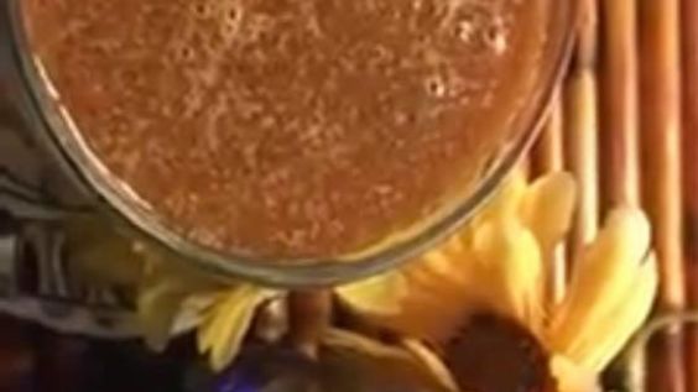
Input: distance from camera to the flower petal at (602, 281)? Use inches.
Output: 21.9 inches.
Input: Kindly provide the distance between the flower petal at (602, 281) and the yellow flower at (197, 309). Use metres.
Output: 0.069 metres.
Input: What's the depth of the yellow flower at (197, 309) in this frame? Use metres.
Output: 0.540 metres.
